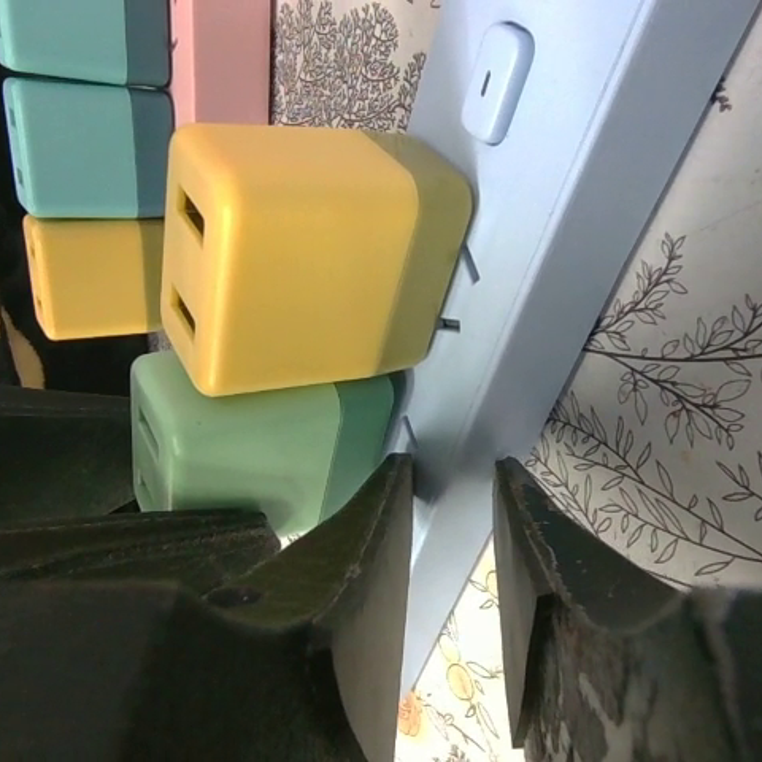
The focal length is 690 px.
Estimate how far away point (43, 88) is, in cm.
20.3
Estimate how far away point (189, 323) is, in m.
0.115
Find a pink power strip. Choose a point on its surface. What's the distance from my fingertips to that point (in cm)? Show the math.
Where the fingertips would meet: pixel (455, 473), depth ≈ 14.9 cm
Pink power strip: pixel (230, 103), depth ≈ 22.2 cm
Ahead = object depth − fingertip depth = 22.2 − 14.9 = 7.3 cm
Right of the fingertips ≈ -7.3 cm
Down from the fingertips ≈ -11.1 cm
Total distance = √(ahead² + right² + down²) = √(7.3² + (-7.3)² + (-11.1)²) = 15.2 cm
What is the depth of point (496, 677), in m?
0.186
